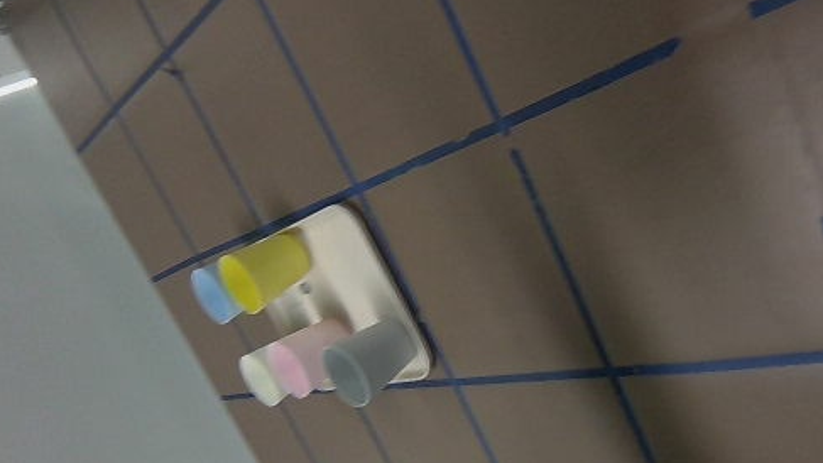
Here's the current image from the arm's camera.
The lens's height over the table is 460 millimetres.
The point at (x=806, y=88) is 0 millimetres above the table.
